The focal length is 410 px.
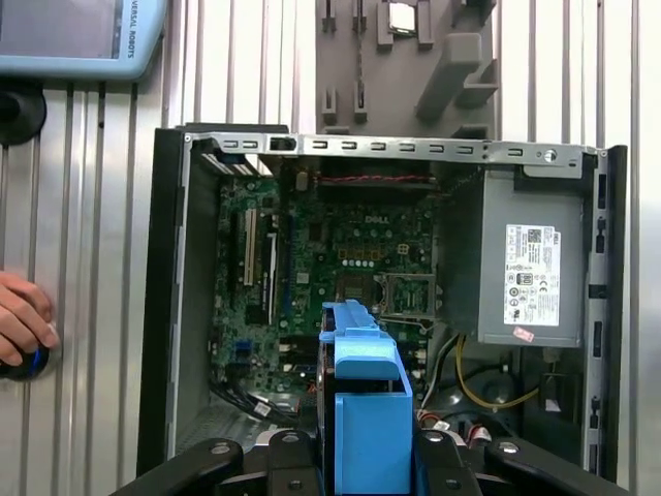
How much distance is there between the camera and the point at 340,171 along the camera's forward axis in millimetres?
328

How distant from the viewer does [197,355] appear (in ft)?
1.36

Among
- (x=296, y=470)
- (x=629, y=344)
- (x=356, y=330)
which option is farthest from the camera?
(x=629, y=344)

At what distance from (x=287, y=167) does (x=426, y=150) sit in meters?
0.15

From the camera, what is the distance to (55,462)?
48.7 centimetres

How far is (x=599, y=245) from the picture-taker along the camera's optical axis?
1.006 ft

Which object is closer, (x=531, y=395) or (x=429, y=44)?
(x=531, y=395)

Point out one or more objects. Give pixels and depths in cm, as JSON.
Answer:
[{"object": "disk", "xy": [368, 413], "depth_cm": 11.2}]

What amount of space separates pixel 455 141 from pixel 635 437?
1.390 feet

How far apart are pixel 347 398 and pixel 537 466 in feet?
0.16

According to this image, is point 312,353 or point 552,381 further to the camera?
point 312,353

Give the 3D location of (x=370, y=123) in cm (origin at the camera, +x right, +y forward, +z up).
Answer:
(4.9, 47.9, 15.1)

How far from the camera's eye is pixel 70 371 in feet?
1.61

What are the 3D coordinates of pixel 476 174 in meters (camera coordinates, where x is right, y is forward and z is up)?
(0.124, 0.341, 0.066)

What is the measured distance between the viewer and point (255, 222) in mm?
455

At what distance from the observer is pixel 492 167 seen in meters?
0.32

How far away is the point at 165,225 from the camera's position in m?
0.31

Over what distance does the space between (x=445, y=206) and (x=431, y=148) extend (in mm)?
146
